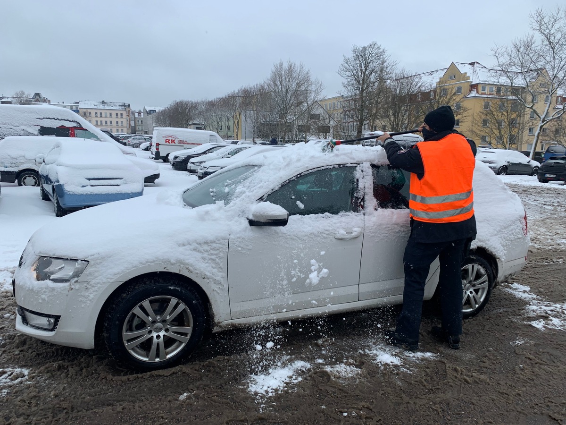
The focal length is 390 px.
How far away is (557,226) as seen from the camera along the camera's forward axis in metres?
8.72

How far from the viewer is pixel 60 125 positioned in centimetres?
1491

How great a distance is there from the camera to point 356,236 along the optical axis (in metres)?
3.28

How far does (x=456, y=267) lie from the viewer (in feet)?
11.1

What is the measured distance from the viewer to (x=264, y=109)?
4225cm

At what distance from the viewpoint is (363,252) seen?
3338 millimetres

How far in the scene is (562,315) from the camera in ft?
13.7

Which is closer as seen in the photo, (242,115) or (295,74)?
(295,74)

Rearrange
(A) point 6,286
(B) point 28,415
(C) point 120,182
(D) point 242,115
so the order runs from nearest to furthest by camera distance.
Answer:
(B) point 28,415 < (A) point 6,286 < (C) point 120,182 < (D) point 242,115

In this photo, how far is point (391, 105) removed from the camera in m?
33.5

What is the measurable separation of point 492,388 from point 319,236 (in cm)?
170

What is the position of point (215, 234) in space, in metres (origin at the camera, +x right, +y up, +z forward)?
(-0.51, -0.17, 2.95)

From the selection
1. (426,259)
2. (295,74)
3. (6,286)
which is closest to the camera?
(426,259)

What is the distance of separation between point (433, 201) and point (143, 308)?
7.71ft

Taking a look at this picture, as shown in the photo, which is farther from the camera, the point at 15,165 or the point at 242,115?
the point at 242,115

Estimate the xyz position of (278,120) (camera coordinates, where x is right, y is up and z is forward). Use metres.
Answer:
(-0.40, 9.26, 39.22)

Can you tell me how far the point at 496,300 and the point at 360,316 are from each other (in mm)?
1788

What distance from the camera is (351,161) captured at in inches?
135

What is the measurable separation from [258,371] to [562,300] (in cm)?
381

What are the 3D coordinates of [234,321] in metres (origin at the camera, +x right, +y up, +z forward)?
(-0.38, -0.85, 3.04)

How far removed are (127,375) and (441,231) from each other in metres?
2.65

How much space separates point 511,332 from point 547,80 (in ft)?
113
